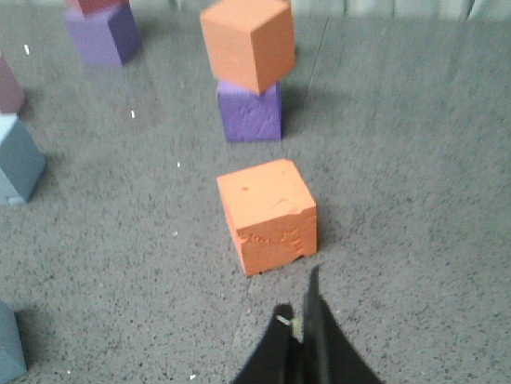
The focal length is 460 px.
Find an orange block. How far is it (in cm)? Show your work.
Location: (270, 208)
Opposite edges: (256, 166), (287, 263)
Span in pixels = √((287 - 256)² + (263 - 166)²) = 102 px
Actual span ≈ 8.2 cm
Distance from the camera = focal length · actual span / span in pixels = 460 · 8.2 / 102 = 37.0 cm
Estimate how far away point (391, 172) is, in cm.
44.5
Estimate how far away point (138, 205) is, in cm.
43.1
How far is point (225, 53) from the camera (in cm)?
42.7
